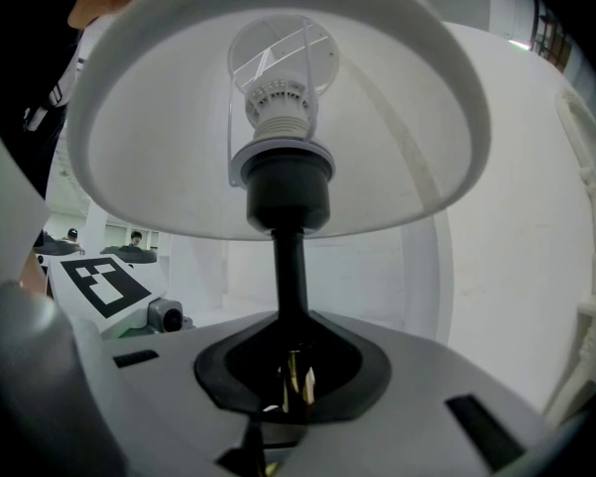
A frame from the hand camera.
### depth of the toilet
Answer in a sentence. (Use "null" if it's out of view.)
null

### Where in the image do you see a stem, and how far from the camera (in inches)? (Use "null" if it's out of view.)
(292, 278), 3.7in

